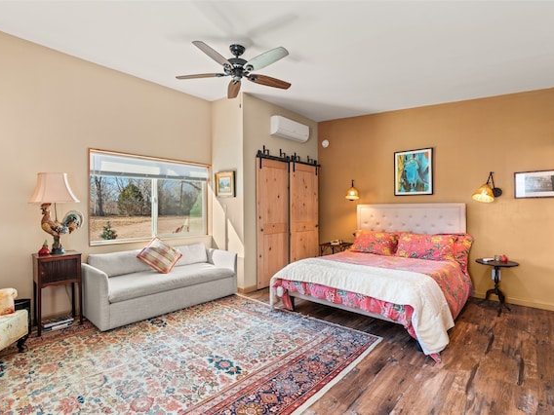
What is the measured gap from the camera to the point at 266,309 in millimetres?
3992

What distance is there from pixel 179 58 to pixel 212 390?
3.33 metres

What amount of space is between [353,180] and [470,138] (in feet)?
6.22

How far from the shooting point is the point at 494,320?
148 inches

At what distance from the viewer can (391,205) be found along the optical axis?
5292mm

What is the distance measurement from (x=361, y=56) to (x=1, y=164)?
3.94 m

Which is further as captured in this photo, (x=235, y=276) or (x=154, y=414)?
(x=235, y=276)

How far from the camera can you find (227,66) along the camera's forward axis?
3020mm

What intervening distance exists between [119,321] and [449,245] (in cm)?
427

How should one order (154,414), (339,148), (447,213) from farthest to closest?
(339,148)
(447,213)
(154,414)

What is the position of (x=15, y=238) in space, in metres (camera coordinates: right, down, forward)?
(-2.74, 0.32, 3.19)

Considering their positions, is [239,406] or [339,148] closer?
[239,406]

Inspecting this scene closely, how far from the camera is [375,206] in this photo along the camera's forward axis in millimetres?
5454

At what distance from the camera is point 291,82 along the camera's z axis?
13.7 feet

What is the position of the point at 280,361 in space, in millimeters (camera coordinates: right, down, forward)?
(27, 1328, 2682)

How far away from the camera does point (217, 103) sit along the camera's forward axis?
16.7 ft

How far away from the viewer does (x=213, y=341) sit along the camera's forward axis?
3044mm

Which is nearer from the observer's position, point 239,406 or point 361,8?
point 239,406

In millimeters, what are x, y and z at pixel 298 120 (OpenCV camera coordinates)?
(400, -1612, 5772)

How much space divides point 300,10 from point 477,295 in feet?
14.8

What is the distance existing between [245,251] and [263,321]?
1.36 meters

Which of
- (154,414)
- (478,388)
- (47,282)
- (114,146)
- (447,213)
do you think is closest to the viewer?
(154,414)

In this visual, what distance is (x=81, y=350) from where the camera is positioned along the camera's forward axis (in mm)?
2816
